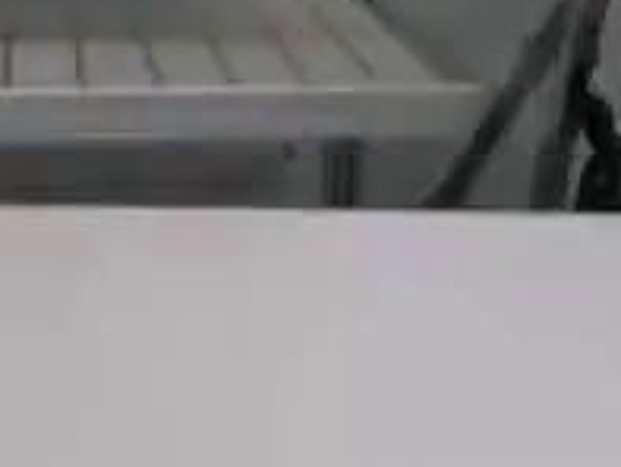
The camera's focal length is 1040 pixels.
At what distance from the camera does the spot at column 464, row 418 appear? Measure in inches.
12.7

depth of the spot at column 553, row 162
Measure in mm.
769

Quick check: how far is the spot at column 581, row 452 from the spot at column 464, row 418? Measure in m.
0.034

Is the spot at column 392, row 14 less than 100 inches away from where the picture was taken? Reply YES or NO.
YES

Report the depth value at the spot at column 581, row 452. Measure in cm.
31.4

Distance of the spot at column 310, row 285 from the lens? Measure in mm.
392

